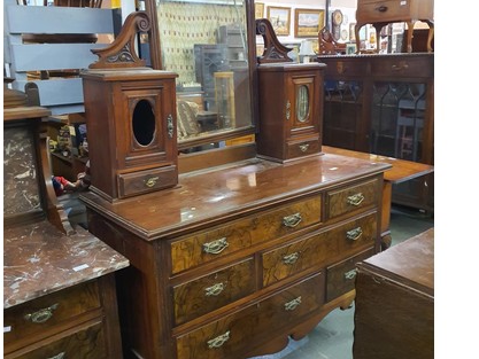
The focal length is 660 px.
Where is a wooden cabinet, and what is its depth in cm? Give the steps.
Location: (384, 112)
Edges: (353, 56), (432, 209)
Size in the image = sqrt((432 - 353)^2 + (209 - 56)^2) = 172 px
Physical size: about 98.2 cm
Distance = focal length * physical size / size in the image = 660 * 98.2 / 172 = 376.8 cm
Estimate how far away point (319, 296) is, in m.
2.402
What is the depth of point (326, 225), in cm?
235.1
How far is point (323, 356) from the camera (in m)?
2.503
